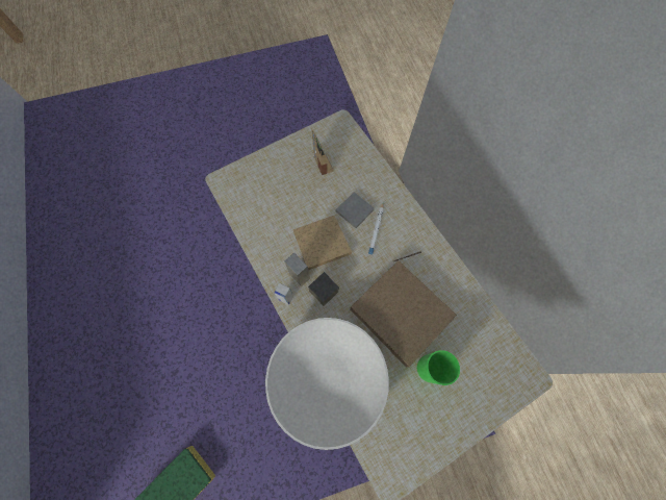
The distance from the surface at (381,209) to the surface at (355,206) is 5.1 centimeters.
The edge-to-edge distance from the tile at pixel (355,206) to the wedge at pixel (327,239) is 0.7 centimeters.
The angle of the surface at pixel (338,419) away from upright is 56 deg.
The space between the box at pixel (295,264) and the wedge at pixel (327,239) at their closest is 0.8 centimeters.
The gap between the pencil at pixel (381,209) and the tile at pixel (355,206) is 1.0 centimeters.
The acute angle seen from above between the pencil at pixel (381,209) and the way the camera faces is 14 deg.
